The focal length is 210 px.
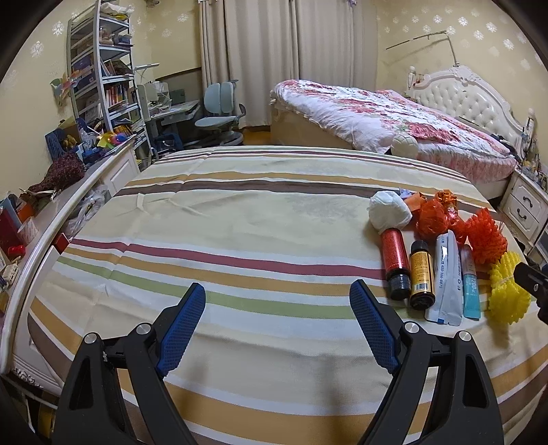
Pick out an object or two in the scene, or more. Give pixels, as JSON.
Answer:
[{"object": "cluttered counter", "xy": [51, 192]}]

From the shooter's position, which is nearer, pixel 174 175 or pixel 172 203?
pixel 172 203

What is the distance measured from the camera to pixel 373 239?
20.8 cm

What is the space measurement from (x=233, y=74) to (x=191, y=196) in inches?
101.79

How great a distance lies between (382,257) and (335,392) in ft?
0.439

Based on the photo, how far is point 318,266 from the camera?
186 millimetres

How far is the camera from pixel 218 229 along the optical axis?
230mm

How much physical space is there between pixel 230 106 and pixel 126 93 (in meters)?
1.195

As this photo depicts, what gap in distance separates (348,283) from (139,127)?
1866mm

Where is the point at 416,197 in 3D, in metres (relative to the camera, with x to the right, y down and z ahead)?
(0.167, -0.039, 0.209)

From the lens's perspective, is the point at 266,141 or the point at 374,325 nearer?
the point at 374,325

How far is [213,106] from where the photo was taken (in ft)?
6.640

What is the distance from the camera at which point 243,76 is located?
2.071 metres

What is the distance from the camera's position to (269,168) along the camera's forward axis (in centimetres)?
33.9

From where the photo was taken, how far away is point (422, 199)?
0.675 feet

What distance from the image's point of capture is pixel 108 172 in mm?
733

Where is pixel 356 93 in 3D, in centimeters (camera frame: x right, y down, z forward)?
(81.0, -138.8, 169.1)
